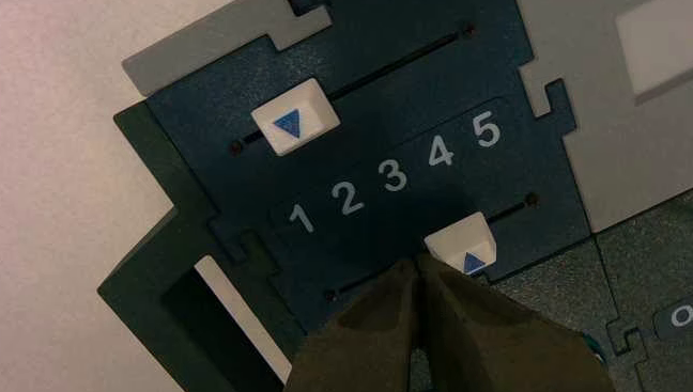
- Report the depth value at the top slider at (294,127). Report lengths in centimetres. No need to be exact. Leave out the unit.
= 11
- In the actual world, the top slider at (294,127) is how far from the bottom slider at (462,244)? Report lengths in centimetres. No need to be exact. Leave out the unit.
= 6
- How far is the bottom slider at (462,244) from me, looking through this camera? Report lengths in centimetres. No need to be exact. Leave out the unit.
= 14
